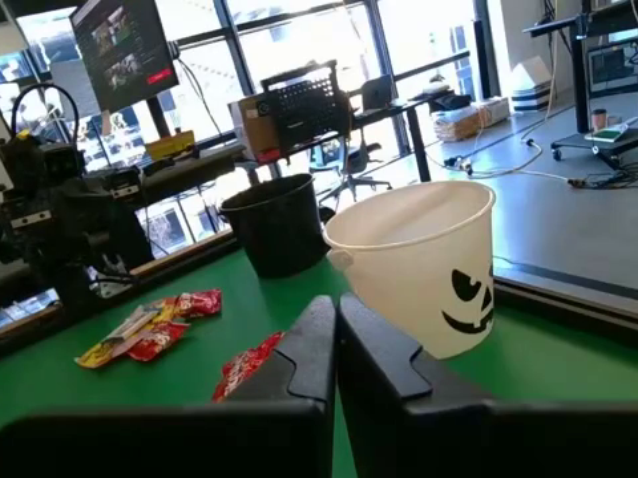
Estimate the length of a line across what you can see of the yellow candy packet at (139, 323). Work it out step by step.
Physical span ~ 14.6 cm
Opposite edges: (81, 365), (173, 299)
Apparent span = sqrt((173 - 81)**2 + (365 - 299)**2) = 113 px
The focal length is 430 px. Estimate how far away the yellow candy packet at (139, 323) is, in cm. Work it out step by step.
Depth = focal length * physical span / apparent span = 430 * 14.6 / 113 = 55.6 cm
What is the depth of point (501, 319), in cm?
38.6
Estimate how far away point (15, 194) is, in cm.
58.3
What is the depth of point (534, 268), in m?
2.16
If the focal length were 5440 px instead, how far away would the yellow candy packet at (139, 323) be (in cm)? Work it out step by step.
Depth = focal length * physical span / apparent span = 5440 * 14.6 / 113 = 702.9 cm
